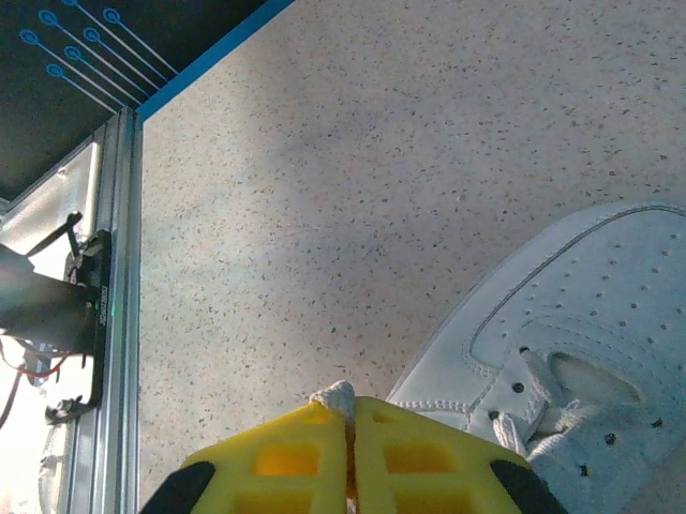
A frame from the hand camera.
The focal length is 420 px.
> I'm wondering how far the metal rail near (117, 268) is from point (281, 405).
Around 26.6 cm
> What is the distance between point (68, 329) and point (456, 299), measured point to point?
Around 35.6 cm
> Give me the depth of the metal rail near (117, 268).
Around 43.5 cm
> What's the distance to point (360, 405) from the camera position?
Around 8.3 cm
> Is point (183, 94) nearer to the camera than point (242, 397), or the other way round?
Point (242, 397)
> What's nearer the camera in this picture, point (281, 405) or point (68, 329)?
Point (281, 405)
